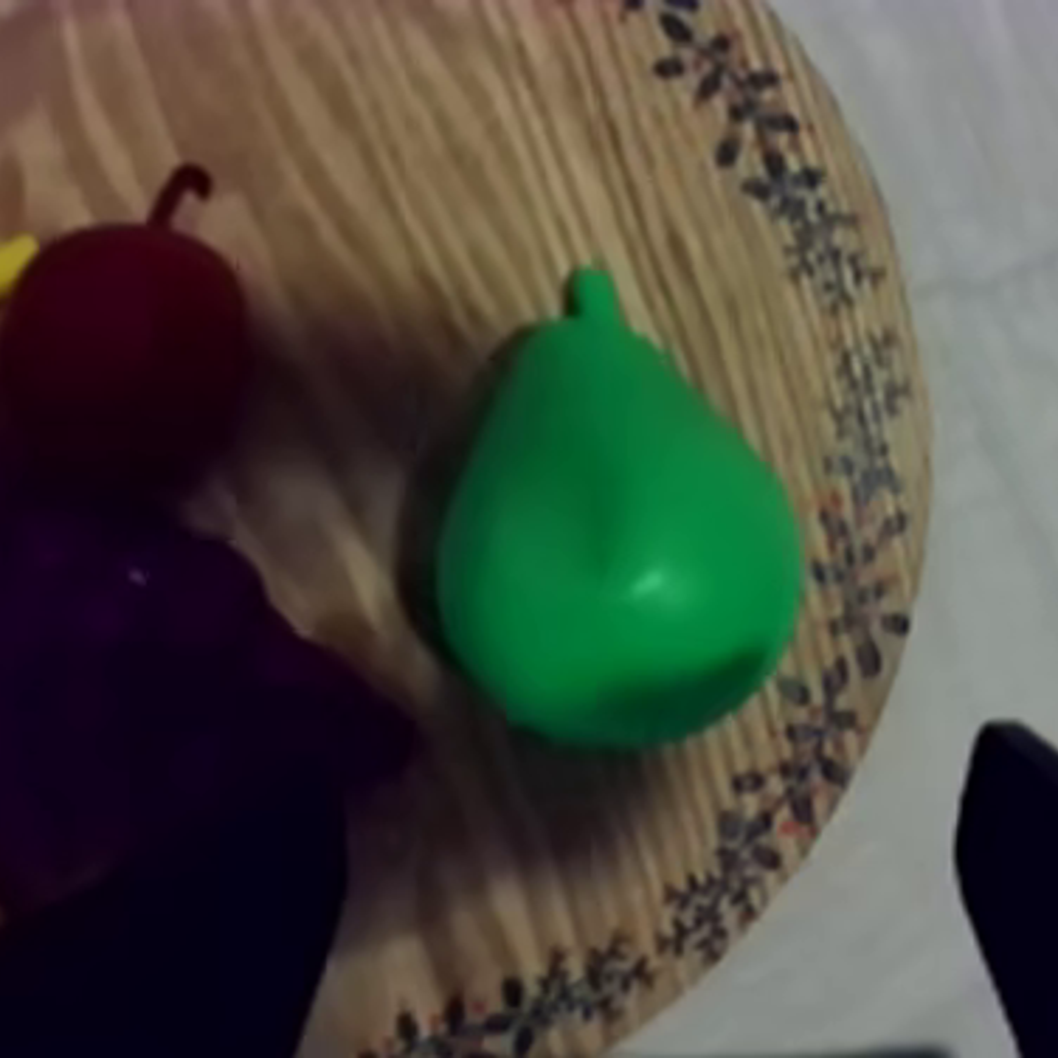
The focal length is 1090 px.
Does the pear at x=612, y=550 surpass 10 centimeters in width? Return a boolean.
false
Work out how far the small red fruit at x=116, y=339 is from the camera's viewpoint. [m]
0.170
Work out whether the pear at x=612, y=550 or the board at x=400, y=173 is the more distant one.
board
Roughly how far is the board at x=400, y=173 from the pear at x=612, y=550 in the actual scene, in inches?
4.2
